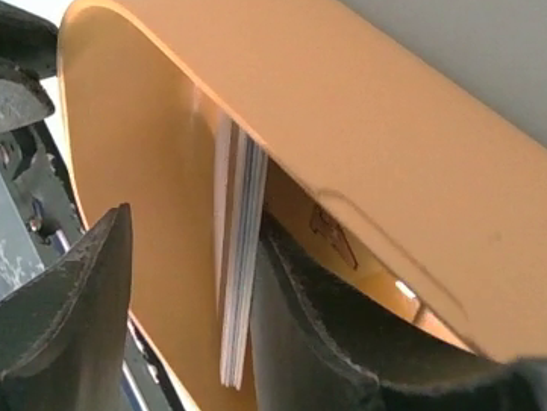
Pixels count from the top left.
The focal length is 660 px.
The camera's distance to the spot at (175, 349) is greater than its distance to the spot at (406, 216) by 9.0 cm.
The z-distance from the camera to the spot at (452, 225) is 8.9 cm.
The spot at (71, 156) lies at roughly 16.6 cm from the camera.
